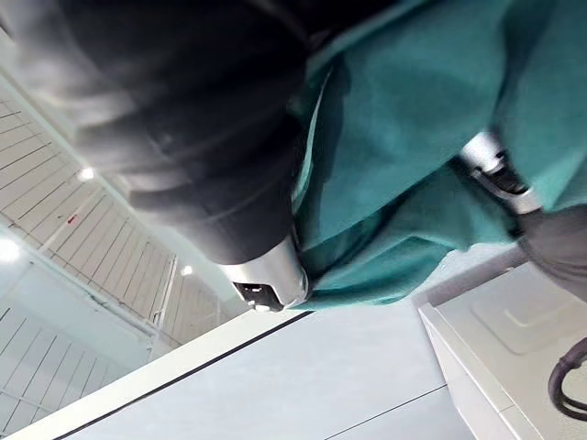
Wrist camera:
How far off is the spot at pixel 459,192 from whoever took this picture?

around 0.091 m

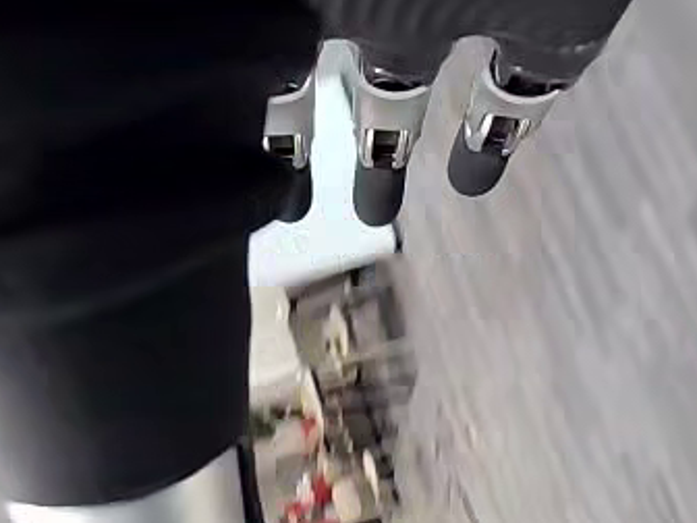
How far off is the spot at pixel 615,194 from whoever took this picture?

around 1.446 m

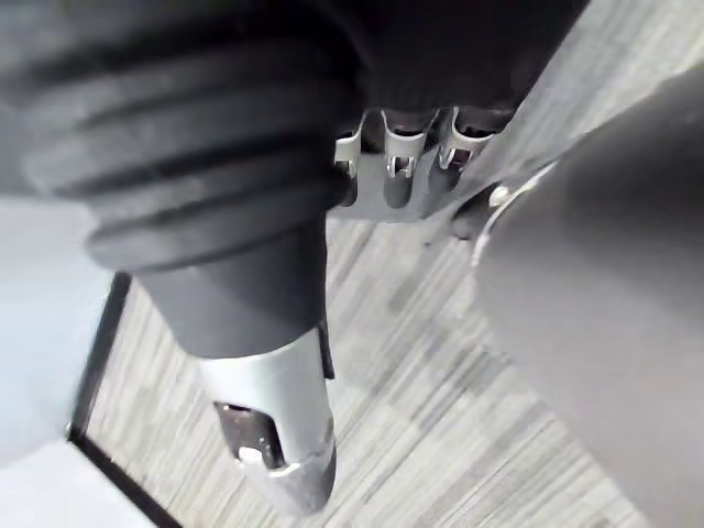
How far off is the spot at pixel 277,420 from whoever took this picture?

around 0.063 m

